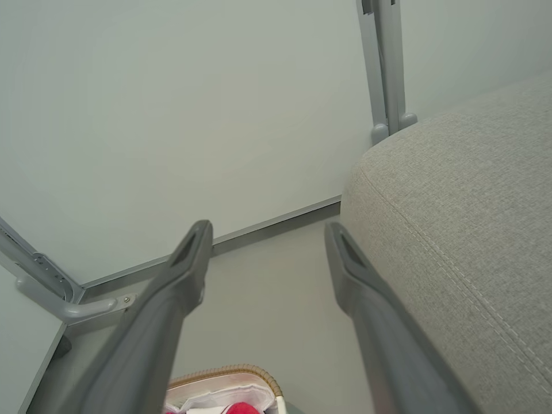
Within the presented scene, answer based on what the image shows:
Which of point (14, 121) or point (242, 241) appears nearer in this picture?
point (14, 121)

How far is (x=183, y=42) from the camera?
1.702 ft

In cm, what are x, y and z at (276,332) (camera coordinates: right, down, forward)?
(0.2, 26.5, 59.7)

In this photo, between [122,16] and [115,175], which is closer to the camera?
[122,16]

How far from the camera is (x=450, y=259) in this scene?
0.804 ft

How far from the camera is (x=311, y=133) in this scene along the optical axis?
65.9cm

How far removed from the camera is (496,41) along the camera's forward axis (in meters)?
0.600

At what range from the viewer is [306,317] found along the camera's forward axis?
60.5cm

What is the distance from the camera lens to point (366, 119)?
661 millimetres

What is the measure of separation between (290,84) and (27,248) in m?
0.805

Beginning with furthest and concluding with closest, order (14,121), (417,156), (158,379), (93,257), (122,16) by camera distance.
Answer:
(93,257) > (14,121) > (122,16) > (417,156) > (158,379)

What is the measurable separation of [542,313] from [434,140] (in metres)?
0.221

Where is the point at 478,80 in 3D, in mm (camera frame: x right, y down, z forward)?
(455, -285, 644)

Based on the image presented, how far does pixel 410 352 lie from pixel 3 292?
2.754 feet

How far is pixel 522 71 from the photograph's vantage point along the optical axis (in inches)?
25.31

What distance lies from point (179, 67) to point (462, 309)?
0.583 meters

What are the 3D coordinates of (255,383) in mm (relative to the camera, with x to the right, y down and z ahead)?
(-30, 261, 411)

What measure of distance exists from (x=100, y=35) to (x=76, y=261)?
1.975ft

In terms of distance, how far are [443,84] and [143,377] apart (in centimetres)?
77.0

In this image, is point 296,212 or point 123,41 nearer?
point 123,41

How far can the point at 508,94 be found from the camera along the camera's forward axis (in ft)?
1.204

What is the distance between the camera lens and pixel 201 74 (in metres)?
0.556

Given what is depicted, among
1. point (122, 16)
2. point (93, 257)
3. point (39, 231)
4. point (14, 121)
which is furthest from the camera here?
point (93, 257)
